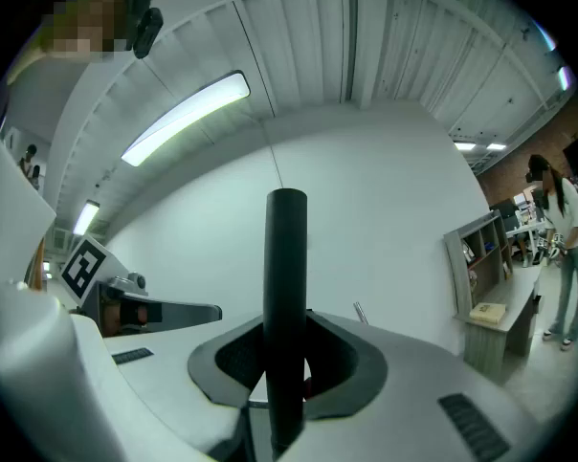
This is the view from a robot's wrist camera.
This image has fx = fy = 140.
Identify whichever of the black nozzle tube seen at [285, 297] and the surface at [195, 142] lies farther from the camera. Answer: the surface at [195, 142]
